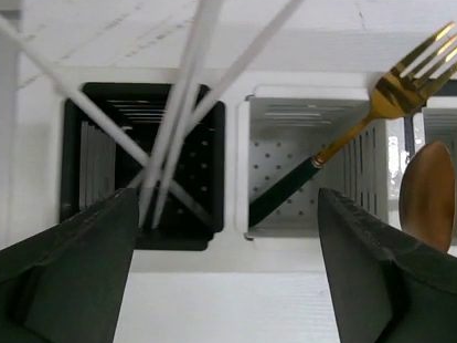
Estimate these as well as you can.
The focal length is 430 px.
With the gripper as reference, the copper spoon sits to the right.
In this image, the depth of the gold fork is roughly 8.7 inches.
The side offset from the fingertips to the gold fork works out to 3.5 inches to the right.
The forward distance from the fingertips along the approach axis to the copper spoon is 0.3 inches.
